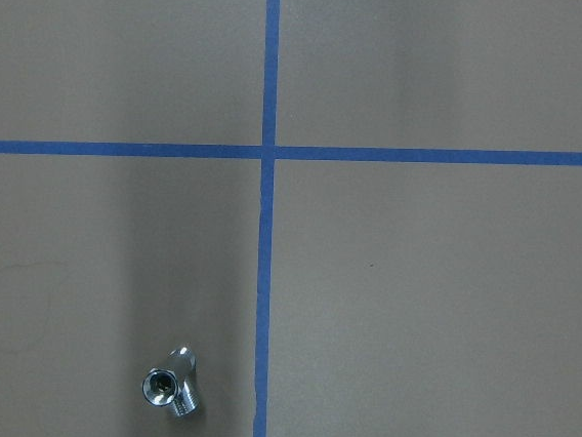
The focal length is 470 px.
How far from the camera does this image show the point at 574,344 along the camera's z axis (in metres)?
0.361

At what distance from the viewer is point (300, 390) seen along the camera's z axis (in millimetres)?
370

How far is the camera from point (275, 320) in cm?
36.9

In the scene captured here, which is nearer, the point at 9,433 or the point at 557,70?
the point at 557,70

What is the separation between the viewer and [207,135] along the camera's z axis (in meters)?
0.366

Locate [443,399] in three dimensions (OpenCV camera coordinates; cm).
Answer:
(11.7, 13.9, 36.6)

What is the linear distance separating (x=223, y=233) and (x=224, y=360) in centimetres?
9.9

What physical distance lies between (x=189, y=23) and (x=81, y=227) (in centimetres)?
18.1

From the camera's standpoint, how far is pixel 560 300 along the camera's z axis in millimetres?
360

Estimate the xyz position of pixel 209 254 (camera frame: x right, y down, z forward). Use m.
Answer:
(-0.064, 0.028, 0.369)

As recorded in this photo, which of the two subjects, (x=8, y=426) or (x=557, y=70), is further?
(x=8, y=426)

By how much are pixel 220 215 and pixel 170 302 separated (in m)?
0.078

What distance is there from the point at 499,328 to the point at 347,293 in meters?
0.118

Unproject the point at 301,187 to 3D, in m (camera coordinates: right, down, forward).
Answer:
(0.008, -0.024, 0.365)

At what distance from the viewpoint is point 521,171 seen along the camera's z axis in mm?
358

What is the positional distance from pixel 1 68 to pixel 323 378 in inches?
13.84

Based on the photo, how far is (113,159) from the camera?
1.214 ft

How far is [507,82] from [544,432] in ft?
0.880

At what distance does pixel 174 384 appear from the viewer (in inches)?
12.71

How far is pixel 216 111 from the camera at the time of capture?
0.365m
